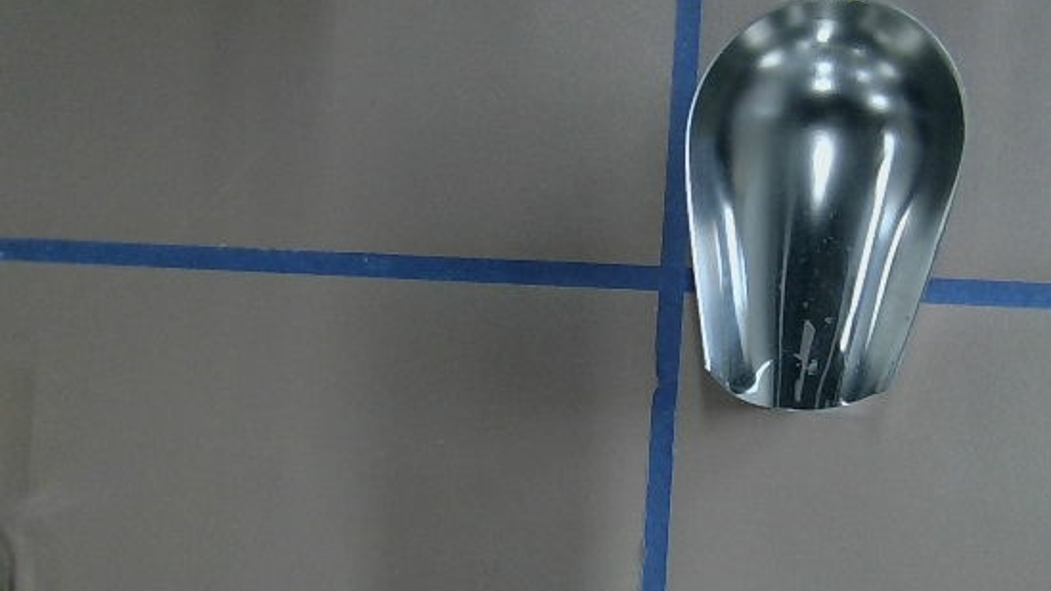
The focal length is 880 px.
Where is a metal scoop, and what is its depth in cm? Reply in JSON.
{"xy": [824, 203], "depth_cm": 31.8}
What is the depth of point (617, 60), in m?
0.359
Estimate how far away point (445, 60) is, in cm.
36.5
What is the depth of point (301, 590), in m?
0.365
